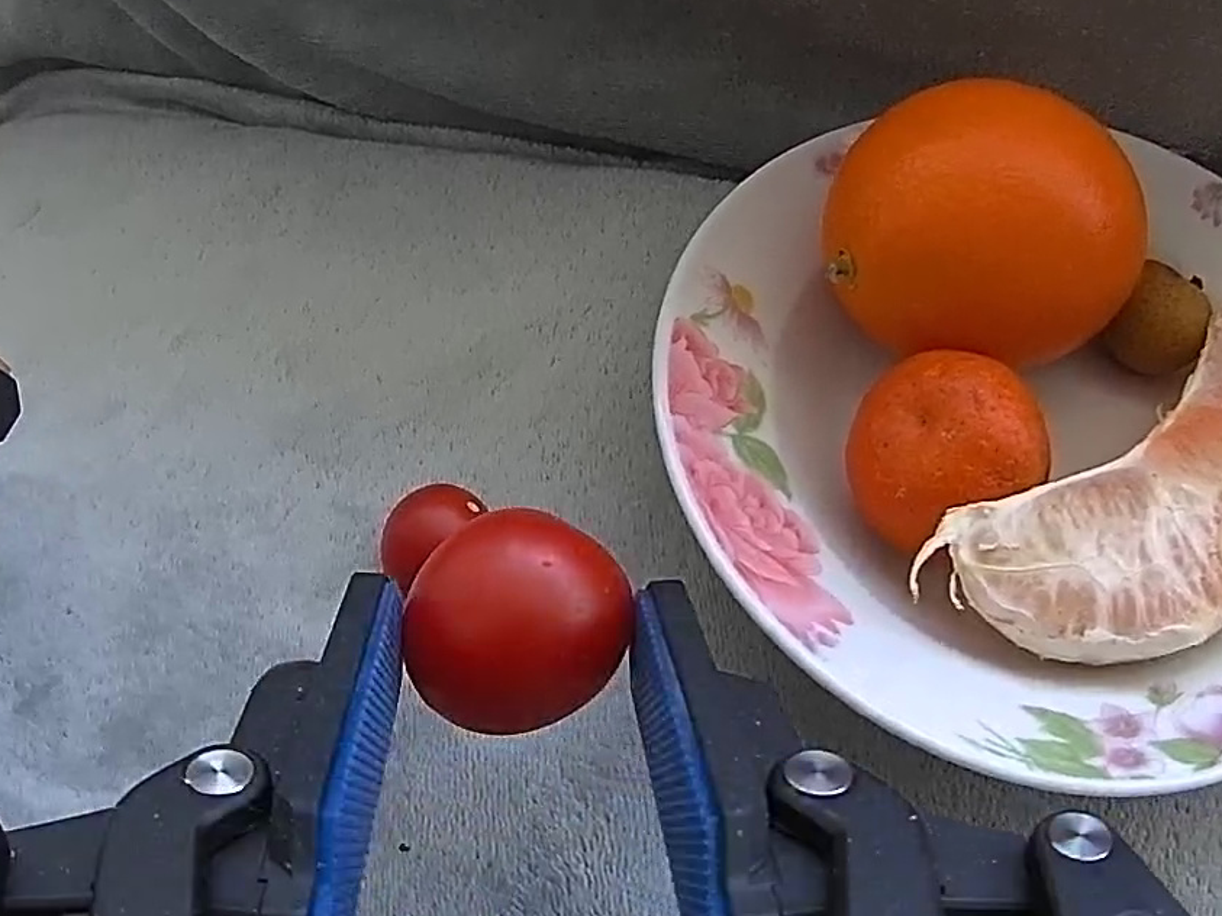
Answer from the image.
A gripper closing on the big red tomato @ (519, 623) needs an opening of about 1.2 inches.
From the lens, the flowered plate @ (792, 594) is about 5.5 inches away.
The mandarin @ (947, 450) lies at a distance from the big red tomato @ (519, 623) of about 3.4 inches.
